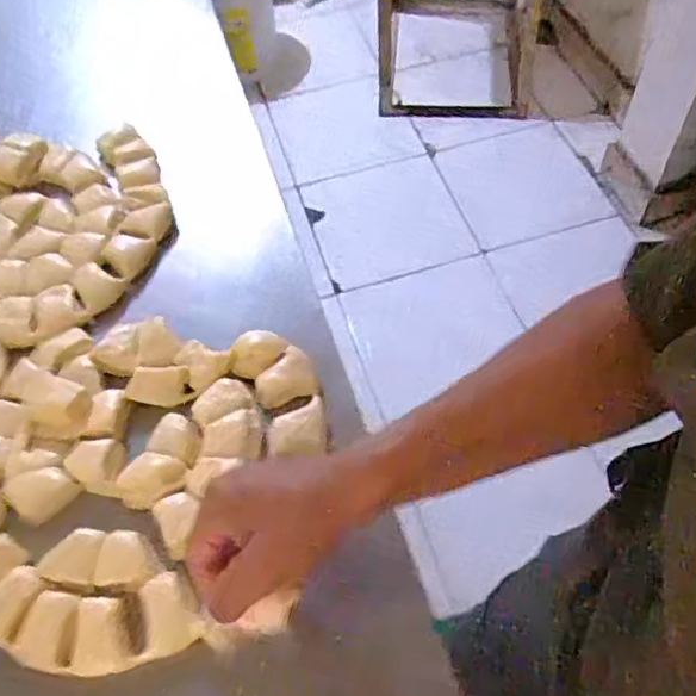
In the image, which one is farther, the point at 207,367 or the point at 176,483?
the point at 207,367

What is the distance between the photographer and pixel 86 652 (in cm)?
51.5

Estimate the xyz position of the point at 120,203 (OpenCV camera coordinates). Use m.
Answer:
(-0.242, -0.155, 0.735)

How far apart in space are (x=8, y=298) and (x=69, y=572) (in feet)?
0.958

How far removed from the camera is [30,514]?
1.877 ft

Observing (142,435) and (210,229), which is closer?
(142,435)

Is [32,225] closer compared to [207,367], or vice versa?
[207,367]

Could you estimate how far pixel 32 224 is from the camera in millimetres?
729

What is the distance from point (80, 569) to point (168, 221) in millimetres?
357

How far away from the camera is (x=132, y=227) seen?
0.728m

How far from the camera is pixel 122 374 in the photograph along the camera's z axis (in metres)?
0.641

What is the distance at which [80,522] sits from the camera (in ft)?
1.886

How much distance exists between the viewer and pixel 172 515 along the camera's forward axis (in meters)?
0.555

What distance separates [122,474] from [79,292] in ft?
0.707

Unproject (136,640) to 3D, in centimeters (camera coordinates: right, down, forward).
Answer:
(-15.4, 21.2, 51.8)

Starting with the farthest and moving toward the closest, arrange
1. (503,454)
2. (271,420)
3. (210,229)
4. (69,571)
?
(210,229)
(271,420)
(69,571)
(503,454)

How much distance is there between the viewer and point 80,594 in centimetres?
53.2

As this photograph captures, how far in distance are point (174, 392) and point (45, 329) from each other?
15.5cm

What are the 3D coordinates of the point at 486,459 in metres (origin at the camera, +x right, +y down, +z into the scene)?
(0.091, 0.072, 0.452)

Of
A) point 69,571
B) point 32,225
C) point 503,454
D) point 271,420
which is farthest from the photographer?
point 32,225

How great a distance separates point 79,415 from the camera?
59.4 cm

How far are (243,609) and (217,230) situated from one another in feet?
3.560

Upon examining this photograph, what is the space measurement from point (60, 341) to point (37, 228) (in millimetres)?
139
